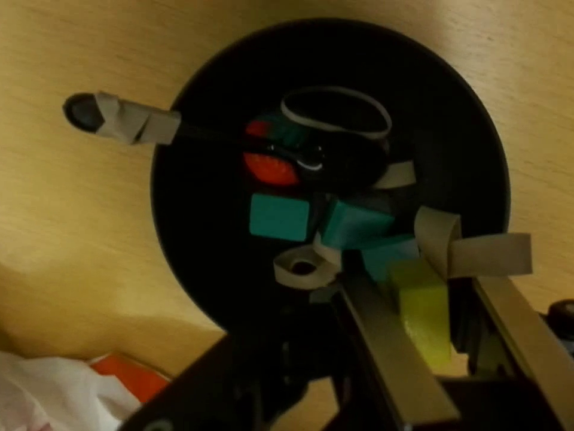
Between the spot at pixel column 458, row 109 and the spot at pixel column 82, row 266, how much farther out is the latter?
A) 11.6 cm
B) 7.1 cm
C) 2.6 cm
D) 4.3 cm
A)

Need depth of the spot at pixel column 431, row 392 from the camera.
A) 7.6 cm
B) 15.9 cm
A)

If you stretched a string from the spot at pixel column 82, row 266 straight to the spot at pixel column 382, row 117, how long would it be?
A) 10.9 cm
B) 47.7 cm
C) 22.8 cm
C)

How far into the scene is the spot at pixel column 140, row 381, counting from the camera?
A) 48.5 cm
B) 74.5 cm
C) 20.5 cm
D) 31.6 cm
D)

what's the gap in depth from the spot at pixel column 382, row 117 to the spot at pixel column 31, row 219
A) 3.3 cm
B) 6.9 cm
B)

